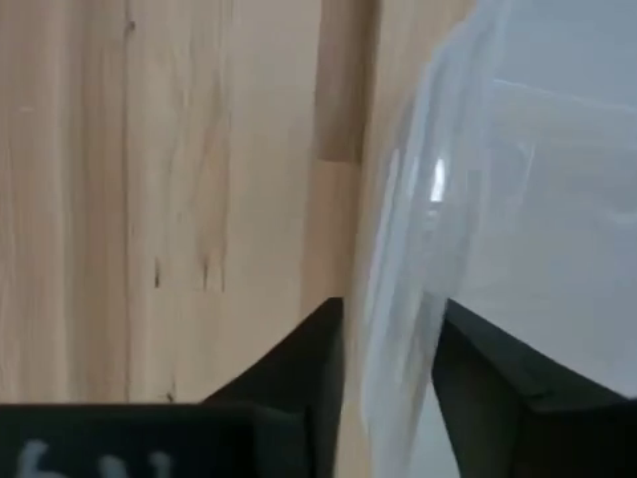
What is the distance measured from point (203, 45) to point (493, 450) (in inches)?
9.18

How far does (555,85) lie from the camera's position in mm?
210

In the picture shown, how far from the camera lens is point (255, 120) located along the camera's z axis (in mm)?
241

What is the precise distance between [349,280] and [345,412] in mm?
74

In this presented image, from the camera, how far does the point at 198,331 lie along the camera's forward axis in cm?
25.9

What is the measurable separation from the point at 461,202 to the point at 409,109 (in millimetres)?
53

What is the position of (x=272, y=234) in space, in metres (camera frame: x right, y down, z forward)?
(-0.026, -0.003, 0.252)

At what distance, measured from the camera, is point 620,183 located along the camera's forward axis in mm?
222

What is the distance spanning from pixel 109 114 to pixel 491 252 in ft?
0.707

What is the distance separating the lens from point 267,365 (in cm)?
7.0

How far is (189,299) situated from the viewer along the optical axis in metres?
0.256

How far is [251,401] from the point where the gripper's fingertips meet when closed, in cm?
5.6

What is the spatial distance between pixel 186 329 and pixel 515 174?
20.3cm

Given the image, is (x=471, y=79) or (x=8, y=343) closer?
(x=471, y=79)

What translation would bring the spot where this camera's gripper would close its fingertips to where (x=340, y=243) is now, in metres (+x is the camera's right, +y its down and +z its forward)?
(-0.003, -0.016, 0.148)

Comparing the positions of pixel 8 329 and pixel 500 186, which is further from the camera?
pixel 8 329

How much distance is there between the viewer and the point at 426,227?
21.4 centimetres

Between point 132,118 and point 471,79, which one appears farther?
point 132,118

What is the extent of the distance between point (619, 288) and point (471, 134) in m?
0.124

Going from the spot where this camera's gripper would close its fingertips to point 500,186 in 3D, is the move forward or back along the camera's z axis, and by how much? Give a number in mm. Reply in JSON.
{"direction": "forward", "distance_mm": 107}

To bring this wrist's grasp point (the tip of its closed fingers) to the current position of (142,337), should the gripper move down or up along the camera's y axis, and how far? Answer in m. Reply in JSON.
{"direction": "down", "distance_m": 0.039}

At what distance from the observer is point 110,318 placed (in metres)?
0.255

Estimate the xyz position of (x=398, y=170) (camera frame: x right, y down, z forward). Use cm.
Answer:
(3.9, -3.3, 20.8)

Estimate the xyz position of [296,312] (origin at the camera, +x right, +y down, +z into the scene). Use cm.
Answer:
(-1.3, 4.4, 26.2)

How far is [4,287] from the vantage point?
0.812 feet
